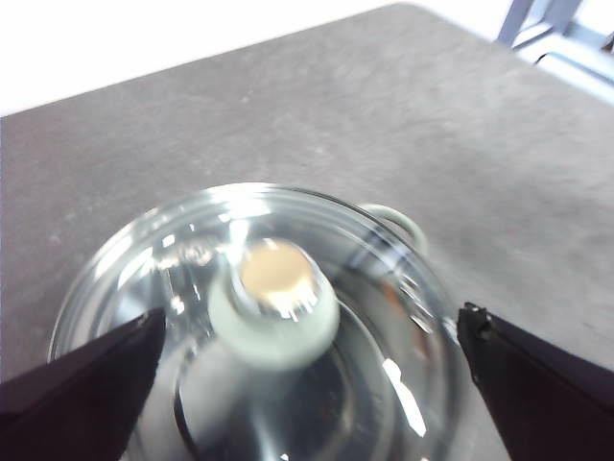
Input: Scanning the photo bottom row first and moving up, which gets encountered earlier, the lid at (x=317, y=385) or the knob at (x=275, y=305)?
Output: the lid
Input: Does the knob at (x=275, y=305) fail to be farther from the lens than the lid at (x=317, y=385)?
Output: yes
